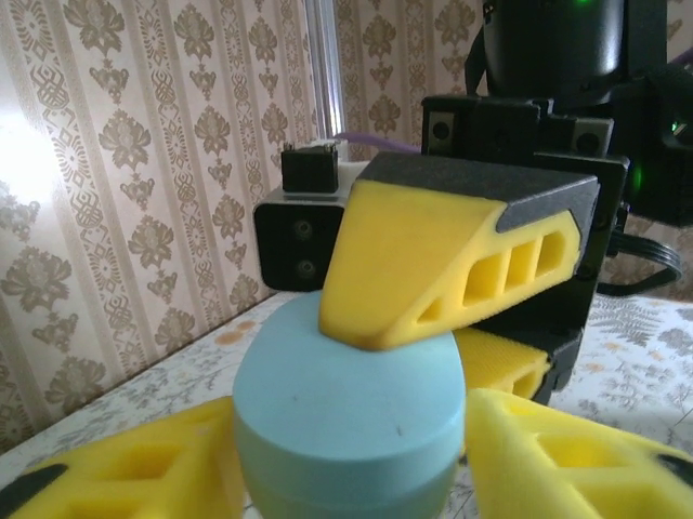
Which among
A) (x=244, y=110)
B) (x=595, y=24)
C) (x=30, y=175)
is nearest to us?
(x=595, y=24)

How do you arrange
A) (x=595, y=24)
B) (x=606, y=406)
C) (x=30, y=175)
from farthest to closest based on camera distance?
(x=30, y=175)
(x=606, y=406)
(x=595, y=24)

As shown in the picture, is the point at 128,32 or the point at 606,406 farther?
the point at 128,32

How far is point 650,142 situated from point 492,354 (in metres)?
0.124

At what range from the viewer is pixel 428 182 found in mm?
87

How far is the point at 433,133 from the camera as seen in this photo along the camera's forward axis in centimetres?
14.4

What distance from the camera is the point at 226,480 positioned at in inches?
3.17

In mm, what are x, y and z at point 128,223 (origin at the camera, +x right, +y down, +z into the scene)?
(-288, -48, 544)

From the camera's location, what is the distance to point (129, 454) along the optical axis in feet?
0.234

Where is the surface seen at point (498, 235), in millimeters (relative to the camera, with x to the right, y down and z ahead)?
(28, -5, 80)

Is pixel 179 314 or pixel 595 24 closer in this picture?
pixel 595 24

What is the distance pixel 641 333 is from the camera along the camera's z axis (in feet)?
1.742

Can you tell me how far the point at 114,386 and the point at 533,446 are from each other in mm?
597

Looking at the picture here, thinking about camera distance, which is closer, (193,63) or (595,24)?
(595,24)

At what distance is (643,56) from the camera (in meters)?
0.173

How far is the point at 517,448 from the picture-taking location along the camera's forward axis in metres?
0.069

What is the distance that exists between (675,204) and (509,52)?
0.096 meters

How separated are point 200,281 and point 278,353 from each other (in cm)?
60.5

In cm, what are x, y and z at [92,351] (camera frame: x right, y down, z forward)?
(-31.9, 11.4, 51.7)

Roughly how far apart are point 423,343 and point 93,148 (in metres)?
0.546

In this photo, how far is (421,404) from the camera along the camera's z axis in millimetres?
71

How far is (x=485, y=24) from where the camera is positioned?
184mm

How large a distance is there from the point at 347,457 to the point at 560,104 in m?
0.168
